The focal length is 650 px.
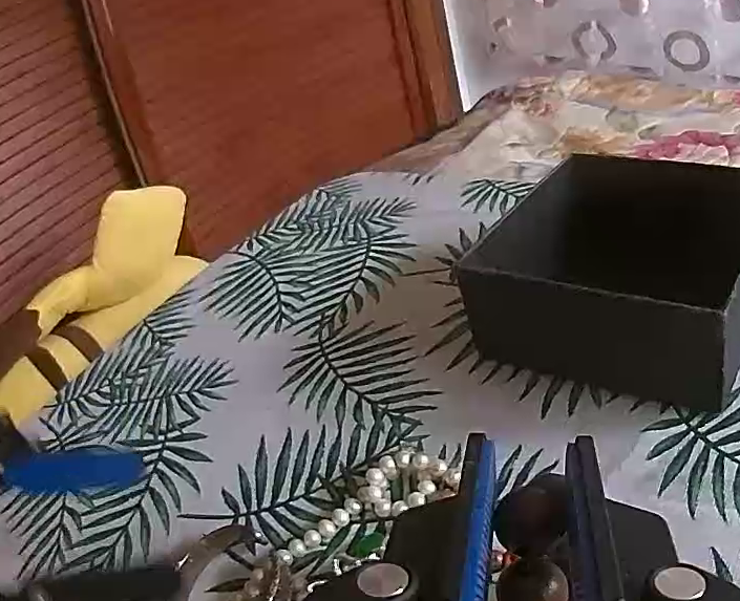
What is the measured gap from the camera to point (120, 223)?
696mm

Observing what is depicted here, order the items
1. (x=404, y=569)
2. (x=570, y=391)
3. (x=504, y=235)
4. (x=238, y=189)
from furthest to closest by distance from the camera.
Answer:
(x=238, y=189) → (x=504, y=235) → (x=570, y=391) → (x=404, y=569)

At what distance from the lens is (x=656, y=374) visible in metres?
0.251

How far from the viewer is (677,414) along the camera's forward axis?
0.253m

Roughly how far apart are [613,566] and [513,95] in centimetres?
146.7

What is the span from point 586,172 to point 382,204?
20.2 centimetres

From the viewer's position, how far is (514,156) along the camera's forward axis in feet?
3.869

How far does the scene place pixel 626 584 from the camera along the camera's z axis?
0.245ft

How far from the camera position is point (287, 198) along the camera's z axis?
124.4 cm

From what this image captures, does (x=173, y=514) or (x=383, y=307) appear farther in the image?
(x=383, y=307)

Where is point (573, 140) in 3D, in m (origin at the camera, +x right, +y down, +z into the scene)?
(0.398, -0.324, 1.220)

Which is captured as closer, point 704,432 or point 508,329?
point 704,432

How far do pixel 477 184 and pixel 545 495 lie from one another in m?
0.417

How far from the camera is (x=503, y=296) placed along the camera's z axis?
0.285m

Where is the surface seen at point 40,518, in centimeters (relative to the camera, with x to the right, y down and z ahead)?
(-20.1, 12.3, 33.0)

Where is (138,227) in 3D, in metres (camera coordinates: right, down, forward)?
(-0.273, -0.082, 0.716)

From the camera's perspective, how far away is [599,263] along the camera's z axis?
361 mm

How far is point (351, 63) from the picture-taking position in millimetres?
1306

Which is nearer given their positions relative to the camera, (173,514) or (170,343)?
(173,514)

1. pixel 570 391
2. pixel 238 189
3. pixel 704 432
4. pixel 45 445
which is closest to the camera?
pixel 704 432

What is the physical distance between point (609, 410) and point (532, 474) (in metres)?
0.048

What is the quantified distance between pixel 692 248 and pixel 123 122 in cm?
88.1

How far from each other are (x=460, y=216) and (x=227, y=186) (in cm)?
75.1
